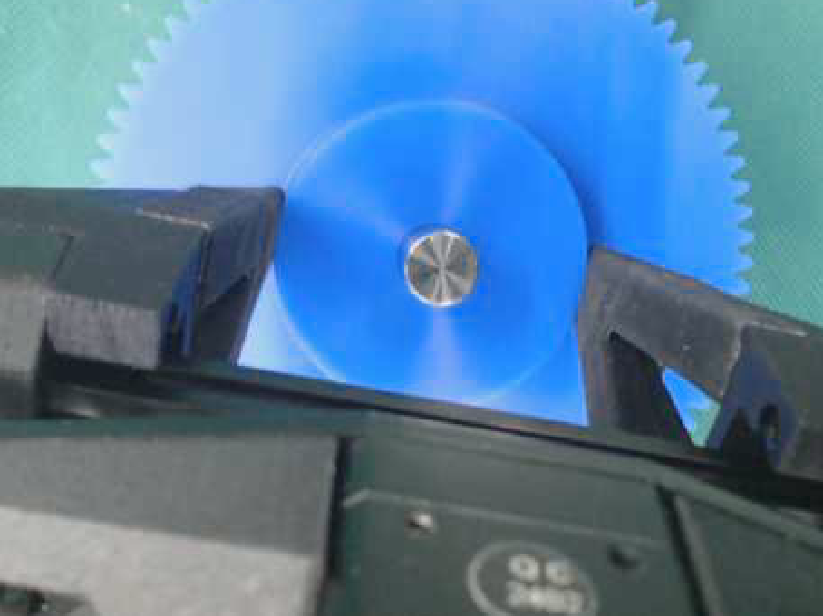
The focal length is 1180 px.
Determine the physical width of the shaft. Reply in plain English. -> A gripper closing on the shaft needs an opening of about 1.1 cm.
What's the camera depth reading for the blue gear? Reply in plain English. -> The blue gear appears at a camera distance of 17.8 cm.
